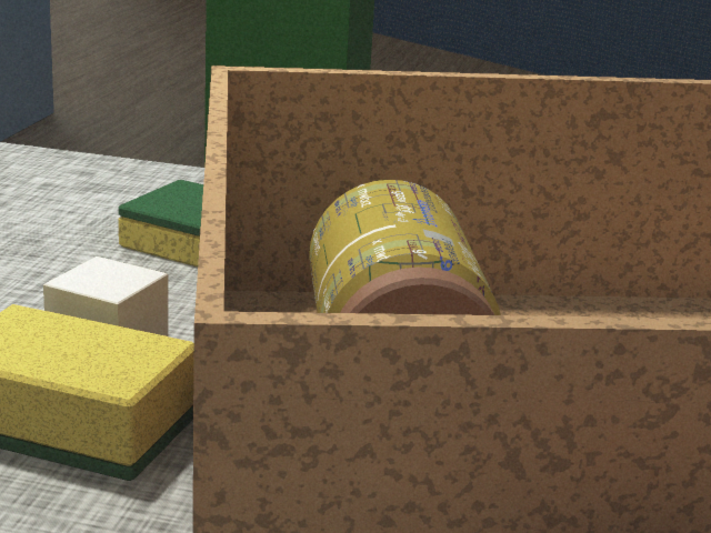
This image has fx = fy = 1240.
the spot at pixel (x=161, y=202) vs the spot at pixel (x=397, y=273) closest	the spot at pixel (x=397, y=273)
the spot at pixel (x=269, y=212) vs the spot at pixel (x=54, y=526) closest	the spot at pixel (x=54, y=526)
the spot at pixel (x=383, y=259) vs the spot at pixel (x=329, y=319) closest	the spot at pixel (x=329, y=319)
the spot at pixel (x=498, y=423) vs the sponge at (x=66, y=390) closest	the spot at pixel (x=498, y=423)
the spot at pixel (x=161, y=202) → the sponge at (x=66, y=390) length	24.5 cm
true distance the spot at pixel (x=329, y=319) to the spot at pixel (x=269, y=212)	29.8 cm
